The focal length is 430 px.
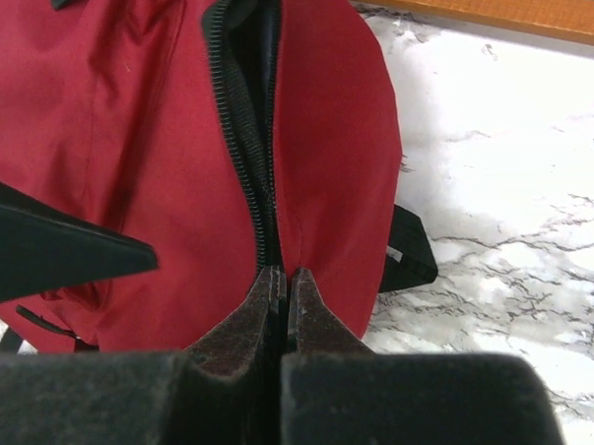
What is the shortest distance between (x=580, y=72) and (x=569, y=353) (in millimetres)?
157

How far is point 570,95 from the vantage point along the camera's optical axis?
232 millimetres

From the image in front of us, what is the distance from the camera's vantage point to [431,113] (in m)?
0.264

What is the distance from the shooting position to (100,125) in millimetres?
274

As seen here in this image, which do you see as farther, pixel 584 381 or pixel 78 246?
pixel 584 381

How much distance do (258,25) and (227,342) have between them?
0.117 metres

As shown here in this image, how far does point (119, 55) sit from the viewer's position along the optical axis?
0.272 meters

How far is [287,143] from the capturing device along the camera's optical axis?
16.3cm

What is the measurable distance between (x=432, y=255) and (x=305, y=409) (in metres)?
0.239

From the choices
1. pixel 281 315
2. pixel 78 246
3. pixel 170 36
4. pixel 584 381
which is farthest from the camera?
pixel 170 36

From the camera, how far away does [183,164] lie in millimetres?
269

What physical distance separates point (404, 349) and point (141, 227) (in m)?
0.188

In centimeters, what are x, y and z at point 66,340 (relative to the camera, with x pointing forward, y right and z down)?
(31.8, -17.0, 8.7)

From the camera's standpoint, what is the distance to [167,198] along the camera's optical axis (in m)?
0.272

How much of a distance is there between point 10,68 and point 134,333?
20.5cm

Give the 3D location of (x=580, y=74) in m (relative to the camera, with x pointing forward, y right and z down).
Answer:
(0.229, 0.156, -0.082)

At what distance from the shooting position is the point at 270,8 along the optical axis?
152mm

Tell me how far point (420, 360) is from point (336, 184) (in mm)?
141

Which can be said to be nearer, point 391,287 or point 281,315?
point 281,315

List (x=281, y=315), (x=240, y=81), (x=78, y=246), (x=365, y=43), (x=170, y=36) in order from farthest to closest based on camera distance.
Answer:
1. (x=170, y=36)
2. (x=365, y=43)
3. (x=78, y=246)
4. (x=240, y=81)
5. (x=281, y=315)

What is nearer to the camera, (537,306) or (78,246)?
(78,246)

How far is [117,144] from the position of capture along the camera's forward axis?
272mm

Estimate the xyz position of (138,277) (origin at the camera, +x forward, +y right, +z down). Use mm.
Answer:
(279, -103, 35)
